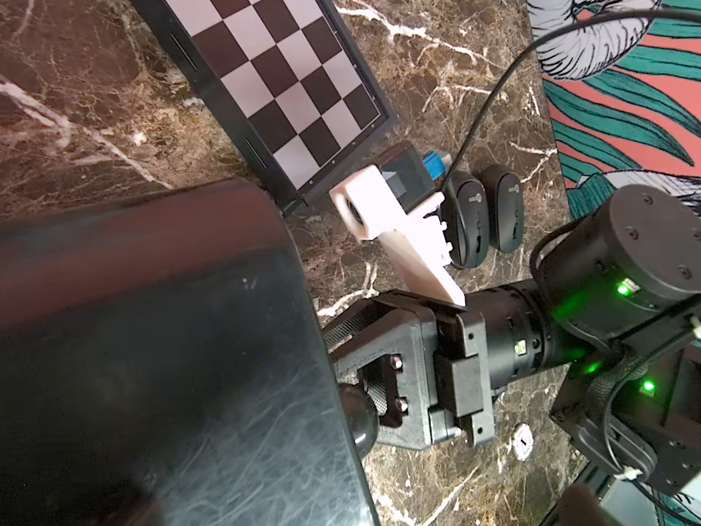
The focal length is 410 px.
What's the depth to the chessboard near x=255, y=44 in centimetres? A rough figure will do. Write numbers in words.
Twenty-nine centimetres.
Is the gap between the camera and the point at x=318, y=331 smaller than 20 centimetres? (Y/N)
Y.
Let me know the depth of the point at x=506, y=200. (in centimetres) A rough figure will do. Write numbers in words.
Forty-six centimetres.
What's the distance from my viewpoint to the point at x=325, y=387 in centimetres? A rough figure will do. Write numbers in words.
Thirteen centimetres.
